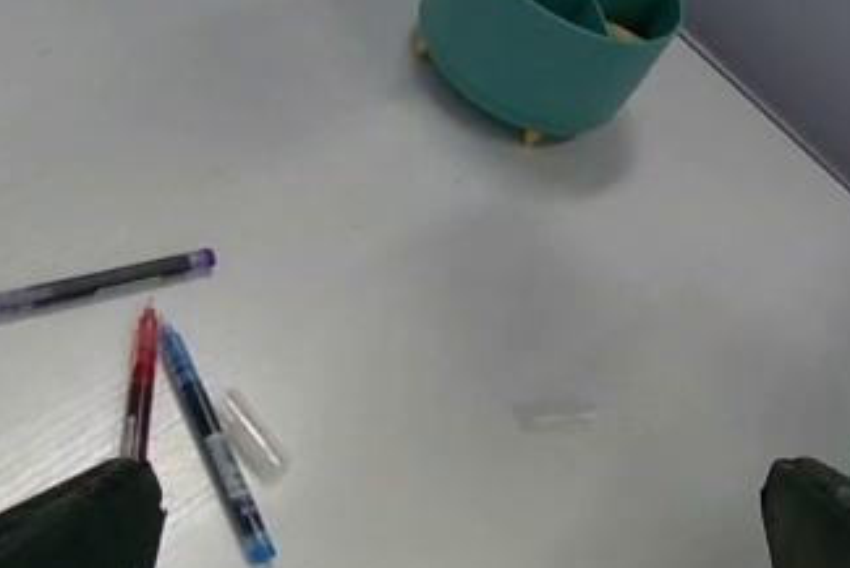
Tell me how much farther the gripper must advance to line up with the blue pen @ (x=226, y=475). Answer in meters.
0.146 meters.
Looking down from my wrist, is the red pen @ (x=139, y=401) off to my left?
Yes.
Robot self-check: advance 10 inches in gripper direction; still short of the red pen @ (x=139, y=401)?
No.
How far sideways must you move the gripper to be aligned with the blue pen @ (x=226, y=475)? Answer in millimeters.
105 millimeters to the left.
